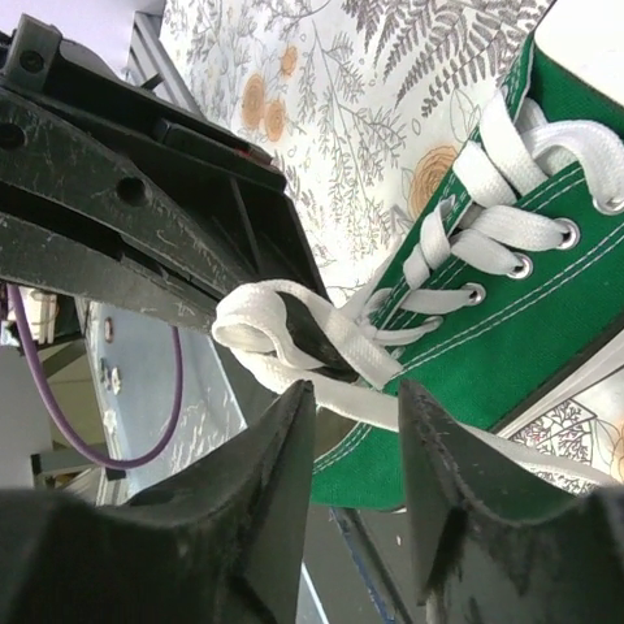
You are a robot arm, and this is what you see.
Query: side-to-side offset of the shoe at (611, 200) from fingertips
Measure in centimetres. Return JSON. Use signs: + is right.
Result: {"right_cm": 6.8}
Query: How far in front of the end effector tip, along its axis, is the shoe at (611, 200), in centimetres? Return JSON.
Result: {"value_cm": 3.8}
